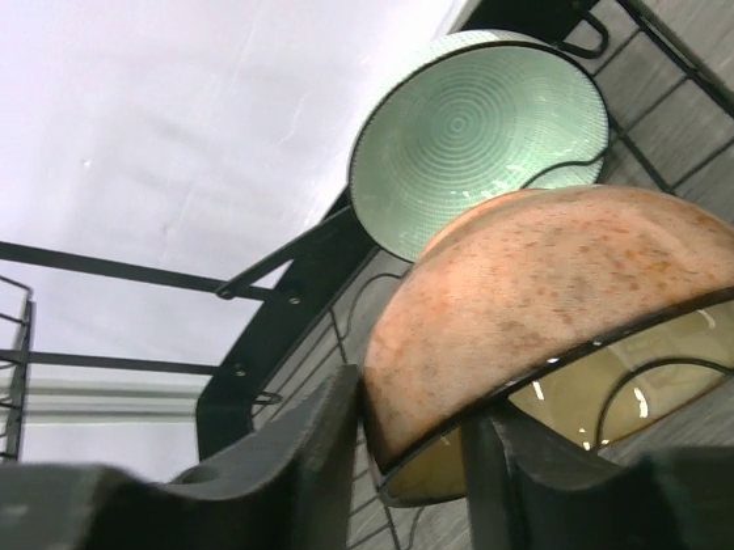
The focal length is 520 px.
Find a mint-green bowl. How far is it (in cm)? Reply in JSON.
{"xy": [472, 138], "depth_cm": 22.7}
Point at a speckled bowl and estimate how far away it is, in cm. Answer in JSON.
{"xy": [564, 288], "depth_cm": 10.5}
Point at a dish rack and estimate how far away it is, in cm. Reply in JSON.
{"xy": [281, 261], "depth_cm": 30.7}
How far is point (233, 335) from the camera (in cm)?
52.6
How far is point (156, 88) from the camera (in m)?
0.338
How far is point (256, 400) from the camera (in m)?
0.437
